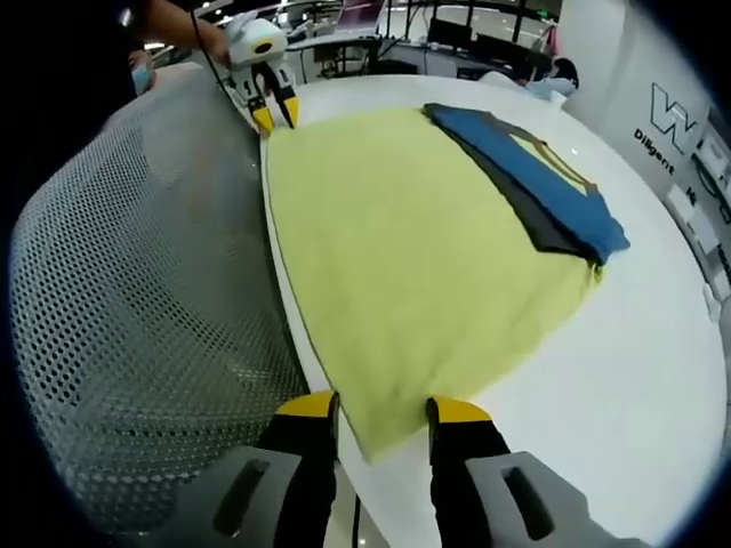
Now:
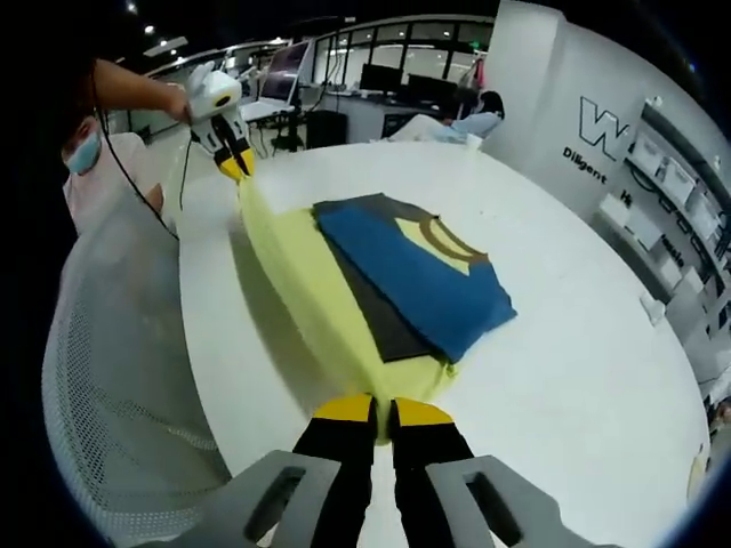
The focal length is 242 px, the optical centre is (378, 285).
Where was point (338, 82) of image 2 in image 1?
[401, 37]
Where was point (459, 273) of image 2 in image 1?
[578, 192]
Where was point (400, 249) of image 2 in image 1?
[524, 157]
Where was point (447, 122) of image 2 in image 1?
[521, 82]
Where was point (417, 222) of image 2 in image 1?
[530, 142]
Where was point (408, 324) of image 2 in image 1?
[551, 220]
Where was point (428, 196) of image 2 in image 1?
[532, 128]
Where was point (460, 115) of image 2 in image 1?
[534, 78]
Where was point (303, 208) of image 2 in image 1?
[412, 107]
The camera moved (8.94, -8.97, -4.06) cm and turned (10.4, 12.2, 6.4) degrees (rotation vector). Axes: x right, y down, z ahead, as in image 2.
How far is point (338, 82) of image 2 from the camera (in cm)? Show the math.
In image 1: (401, 37)
Lens distortion: too large to triangulate
Depth by eye ≈ 394.6 cm
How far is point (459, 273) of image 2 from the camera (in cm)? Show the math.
In image 1: (578, 192)
Lens distortion: too large to triangulate
Depth by eye ≈ 34.5 cm
